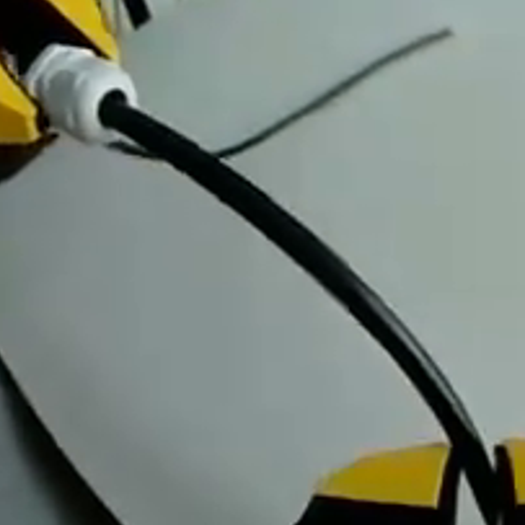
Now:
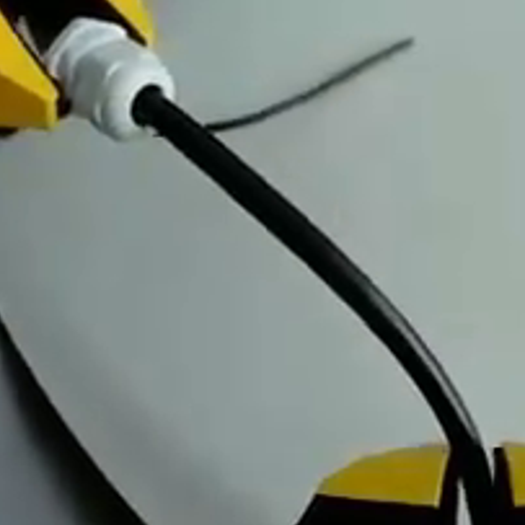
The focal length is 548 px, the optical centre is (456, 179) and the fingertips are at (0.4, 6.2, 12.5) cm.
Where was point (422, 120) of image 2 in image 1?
[404, 143]
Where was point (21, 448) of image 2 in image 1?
[22, 481]
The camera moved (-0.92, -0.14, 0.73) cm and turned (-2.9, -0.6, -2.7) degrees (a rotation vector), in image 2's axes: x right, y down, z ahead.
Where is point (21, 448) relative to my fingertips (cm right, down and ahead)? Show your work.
Match in image 1: (22, 481)
Lens distortion: too large to triangulate
Depth ≈ 19.9 cm
Right of the camera ≈ -23.6 cm
Down from the camera ≈ 14.6 cm
From the fingertips = (right, down, depth) - fingertips = (-23.6, 14.6, 19.9) - (0.4, 6.2, 12.5) = (-24.0, 8.4, 7.4) cm
Would closing now pinch that exact spot? no
